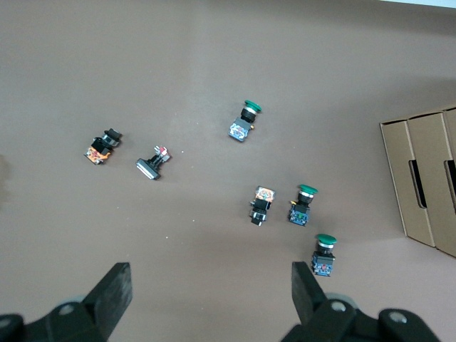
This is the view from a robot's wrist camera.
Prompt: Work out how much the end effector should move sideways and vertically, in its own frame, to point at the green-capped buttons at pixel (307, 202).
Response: Right: 16.8 cm; down: 4.5 cm.

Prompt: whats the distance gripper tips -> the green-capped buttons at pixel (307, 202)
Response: 41.7 cm.

